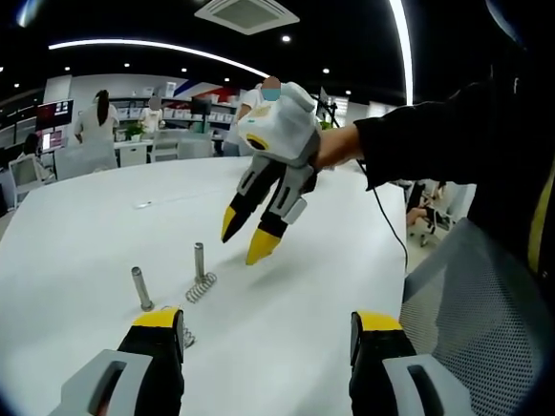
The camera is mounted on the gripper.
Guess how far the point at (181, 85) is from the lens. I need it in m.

4.507m

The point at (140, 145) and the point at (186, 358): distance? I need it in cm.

295.8cm

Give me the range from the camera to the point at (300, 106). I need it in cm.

17.2cm

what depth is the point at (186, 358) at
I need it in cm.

13.9cm

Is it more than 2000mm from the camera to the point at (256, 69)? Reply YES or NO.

YES

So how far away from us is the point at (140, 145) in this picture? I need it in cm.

224.6cm

